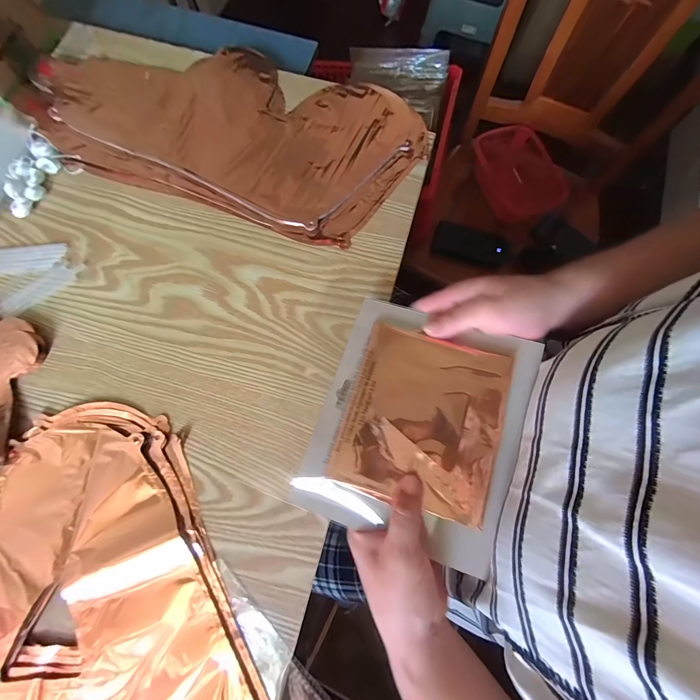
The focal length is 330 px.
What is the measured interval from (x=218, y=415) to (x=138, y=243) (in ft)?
0.718

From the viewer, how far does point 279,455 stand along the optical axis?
317 mm

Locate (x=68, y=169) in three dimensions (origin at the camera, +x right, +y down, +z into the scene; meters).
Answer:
(-0.337, -0.217, 0.393)

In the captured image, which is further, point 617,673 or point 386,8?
point 386,8

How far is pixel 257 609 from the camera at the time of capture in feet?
0.943

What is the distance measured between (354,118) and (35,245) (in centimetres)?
40.3

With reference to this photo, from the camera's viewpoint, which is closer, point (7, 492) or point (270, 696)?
point (270, 696)

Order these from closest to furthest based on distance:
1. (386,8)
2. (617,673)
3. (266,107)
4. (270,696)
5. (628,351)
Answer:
(617,673) → (628,351) → (270,696) → (266,107) → (386,8)

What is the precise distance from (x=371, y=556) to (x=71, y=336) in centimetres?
36.7

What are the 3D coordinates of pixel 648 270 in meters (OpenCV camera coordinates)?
(0.257, -0.068, 0.282)

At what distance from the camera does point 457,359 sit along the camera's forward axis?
28.5 cm

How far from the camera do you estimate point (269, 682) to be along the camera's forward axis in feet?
0.904

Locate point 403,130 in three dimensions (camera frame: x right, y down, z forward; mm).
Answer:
(65, -270, 404)

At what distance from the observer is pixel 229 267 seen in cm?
36.5

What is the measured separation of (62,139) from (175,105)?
0.461 ft

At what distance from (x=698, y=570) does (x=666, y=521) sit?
2.1cm

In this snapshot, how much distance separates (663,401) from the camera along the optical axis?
17.4 cm

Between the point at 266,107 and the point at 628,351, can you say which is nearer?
the point at 628,351

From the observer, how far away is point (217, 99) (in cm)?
41.1

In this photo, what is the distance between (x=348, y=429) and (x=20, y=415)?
328 mm

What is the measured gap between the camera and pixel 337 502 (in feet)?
0.833

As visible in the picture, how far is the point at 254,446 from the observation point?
0.320 metres

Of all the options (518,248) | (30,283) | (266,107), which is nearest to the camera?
(30,283)
